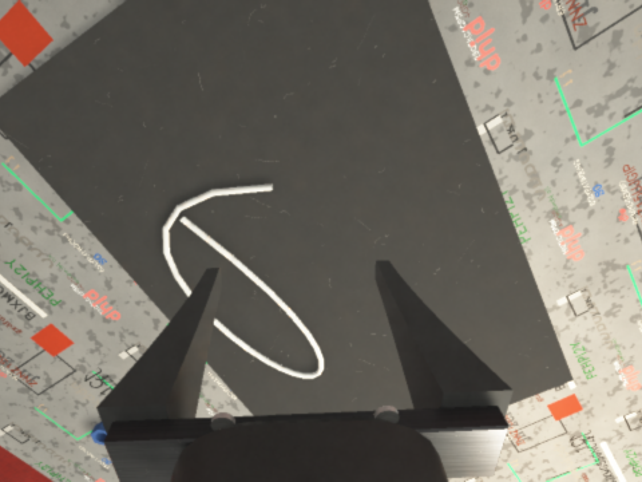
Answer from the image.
Find the depth of the nut located at x=99, y=434. (in centimetres) No need to be exact. Return JSON.
Answer: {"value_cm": 36}
Say the depth of the spot at x=324, y=109. (in centimetres) No need to be exact. Return JSON.
Answer: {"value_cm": 26}
Is the spot at x=630, y=214 at less than 39 cm from the camera? Return JSON.
Answer: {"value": true}
Tell me the distance from the viewpoint to the spot at x=590, y=465. (in centimetres) No need to be exact. Return JSON.
Answer: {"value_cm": 43}
Roughly how far is the nut located at x=99, y=434 from the spot at x=324, y=109 in the actual scene (centimetres)? No need to be exact. Return JSON.
Answer: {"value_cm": 36}
How much distance separates the camera from the spot at x=504, y=295 (centimetres)? No need to be exact. Return JSON.
Answer: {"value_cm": 33}
